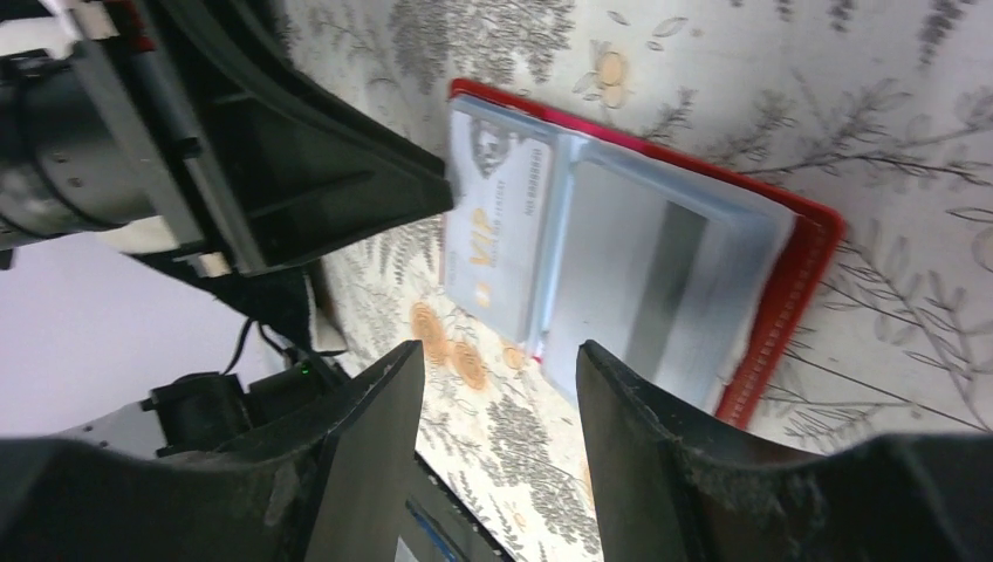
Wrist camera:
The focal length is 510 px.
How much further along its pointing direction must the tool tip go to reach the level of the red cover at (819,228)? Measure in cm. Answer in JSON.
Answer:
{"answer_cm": 0.7}
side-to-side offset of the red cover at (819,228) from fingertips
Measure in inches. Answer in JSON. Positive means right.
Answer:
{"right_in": 3.1}
